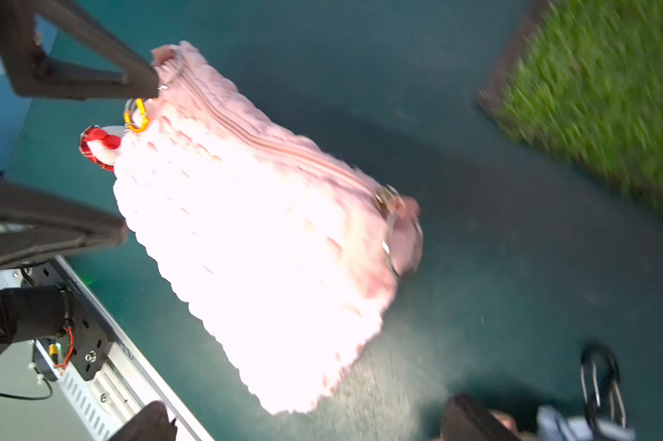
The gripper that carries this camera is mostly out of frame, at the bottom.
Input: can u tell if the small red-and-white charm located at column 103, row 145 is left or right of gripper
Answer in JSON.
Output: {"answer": "left"}
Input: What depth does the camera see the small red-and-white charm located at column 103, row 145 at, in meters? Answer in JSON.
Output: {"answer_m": 0.292}
